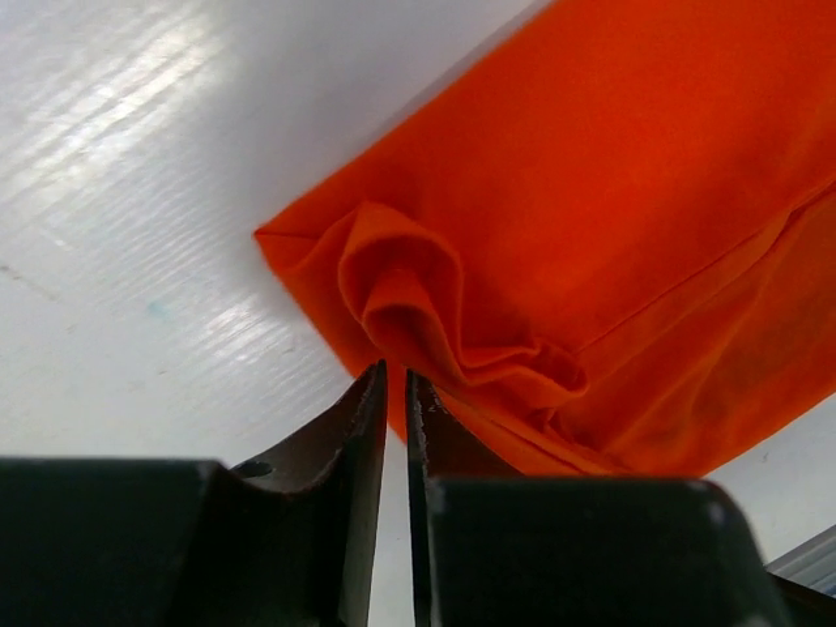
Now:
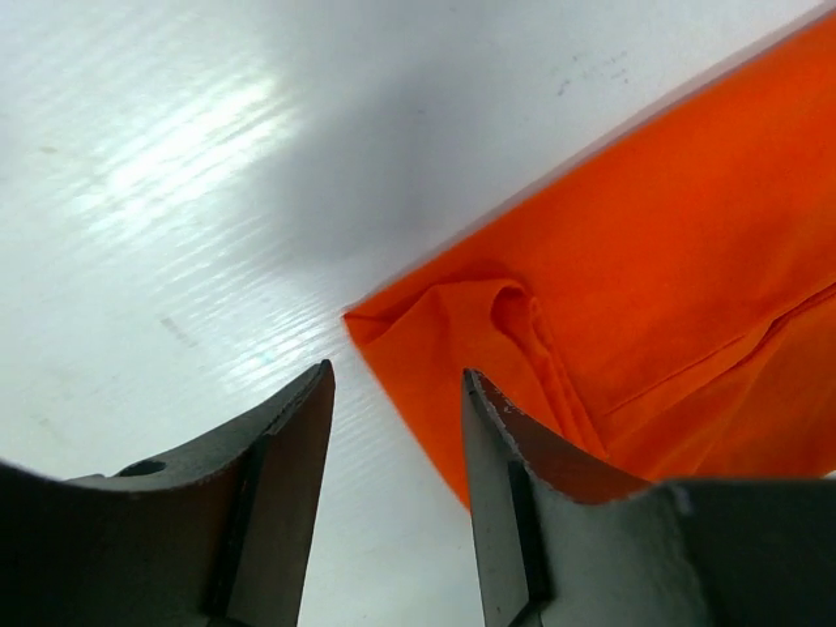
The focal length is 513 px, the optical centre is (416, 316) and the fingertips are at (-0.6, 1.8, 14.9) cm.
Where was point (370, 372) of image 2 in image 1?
[299, 310]
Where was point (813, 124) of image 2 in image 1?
out of view
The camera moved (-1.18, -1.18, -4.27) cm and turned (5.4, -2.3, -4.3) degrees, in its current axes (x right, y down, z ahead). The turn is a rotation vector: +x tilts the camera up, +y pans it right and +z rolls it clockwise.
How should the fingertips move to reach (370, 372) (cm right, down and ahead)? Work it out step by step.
Match in image 1: (299, 310)
Lens distortion: small
Without the rotation = (299, 310) rotated by (-5.4, 2.3, 4.3) degrees = (319, 350)
Shift in x = 319 − 370 = -51 px
Pixels from centre = 319 − 416 = -97 px
Depth = (focal length × move right − pixels from centre × move ahead) / shift = (513 × (-1.18) − (-97) × (-4.27)) / (-51) = (-605.34 − 414.19) / (-51) = -1019.53 / (-51) = 20.0 cm
Right of the camera = (x − centre x) × depth / focal length = (370 − 416) × 20.0 / 513 = -1.8 cm
Down from the camera = (y − centre y) × depth / focal length = (372 − 316) × 20.0 / 513 = 2.2 cm
From the fingertips = (right, down, depth) − fingertips = (-1.8, 2.2, 20.0) − (-0.6, 1.8, 14.9) = (-1.2, 0.4, 5.1) cm
Would closing now pinch that exact spot? no
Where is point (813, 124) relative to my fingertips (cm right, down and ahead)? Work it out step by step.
Match in image 1: out of view, so can't triangulate
Depth by eye ≈ 18.3 cm
Right of the camera ≈ 14.4 cm
Down from the camera ≈ -7.0 cm
From the fingertips = (right, down, depth) − fingertips = (14.4, -7.0, 18.3) − (-0.6, 1.8, 14.9) = (15.0, -8.8, 3.4) cm
Would closing now pinch that exact spot? no
